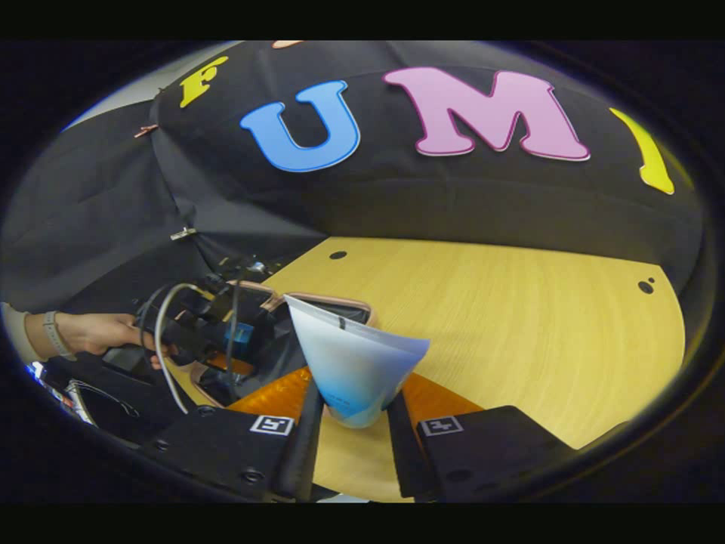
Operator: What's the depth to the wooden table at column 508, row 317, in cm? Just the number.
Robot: 34.6
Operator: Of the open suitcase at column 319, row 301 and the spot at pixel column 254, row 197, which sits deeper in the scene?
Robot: spot at pixel column 254, row 197
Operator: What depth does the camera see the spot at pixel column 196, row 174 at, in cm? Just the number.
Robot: 50.7
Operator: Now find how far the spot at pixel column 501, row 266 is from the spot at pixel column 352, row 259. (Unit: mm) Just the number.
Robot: 419
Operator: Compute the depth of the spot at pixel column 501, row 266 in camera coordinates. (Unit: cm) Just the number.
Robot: 47.5
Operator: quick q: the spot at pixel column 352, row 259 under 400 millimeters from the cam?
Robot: Nope.
